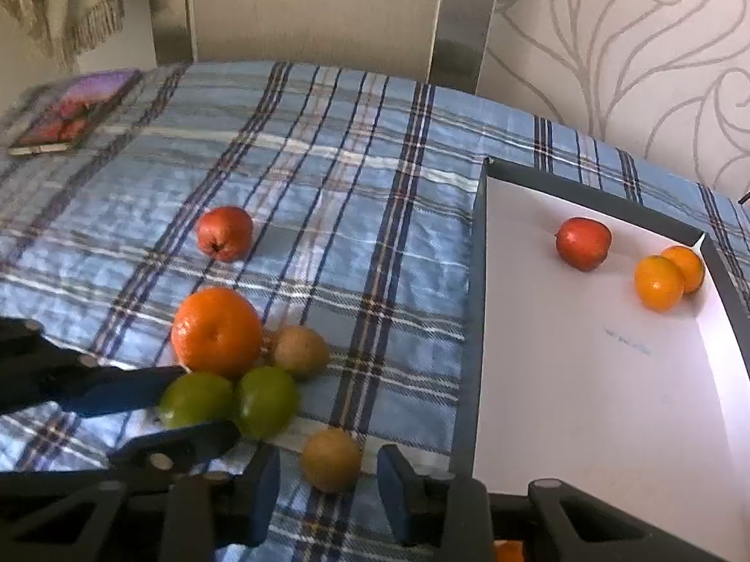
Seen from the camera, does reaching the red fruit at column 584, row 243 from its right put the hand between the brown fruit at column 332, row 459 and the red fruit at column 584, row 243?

No

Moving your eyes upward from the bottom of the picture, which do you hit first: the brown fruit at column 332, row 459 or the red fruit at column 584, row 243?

The brown fruit

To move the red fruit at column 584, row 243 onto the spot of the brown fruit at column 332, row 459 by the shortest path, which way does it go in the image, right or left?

Left

